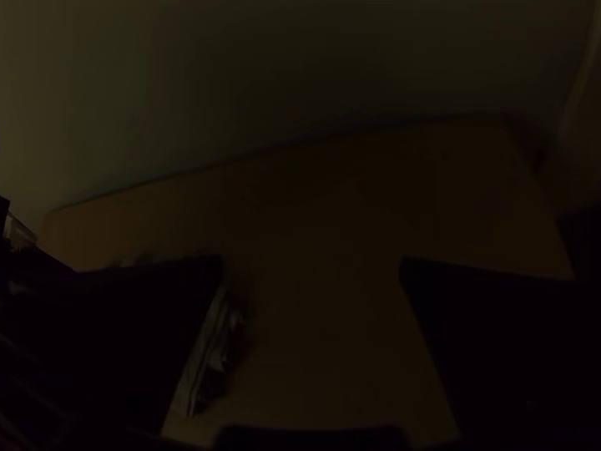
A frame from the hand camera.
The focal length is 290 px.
1. Tell me how far into the scene the t-shirt at (200,359) sits, measured from the camera. No need to be exact.
Roughly 317 mm.
2. So how far is the t-shirt at (200,359) from the point at (189,232)? No need to be exact.
Roughly 203 mm.
3. The point at (532,245) and the point at (275,423): distance? No need to be exact.
Roughly 381 mm.
4. How much further from the camera does the point at (83,250) appear to be than the point at (189,232)? No need to be exact.
Roughly 66 mm.
5. Distance, the point at (180,62) to the point at (421,185)? No need to be exact.
Roughly 378 mm.
6. What distance separates the point at (275,423) from the camera? No need to be exact.
Roughly 278 mm.
7. Checking: how far is the point at (421,185) from my camera right now? No need to be exact.
Roughly 366 mm.
